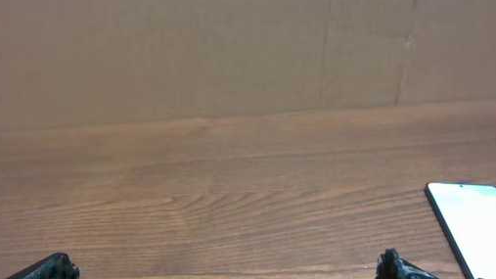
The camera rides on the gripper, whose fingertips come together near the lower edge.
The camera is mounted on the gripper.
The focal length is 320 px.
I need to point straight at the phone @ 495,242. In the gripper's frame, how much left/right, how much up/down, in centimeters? right 24.2 cm and down 12.3 cm
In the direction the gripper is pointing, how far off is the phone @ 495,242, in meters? approx. 0.153 m
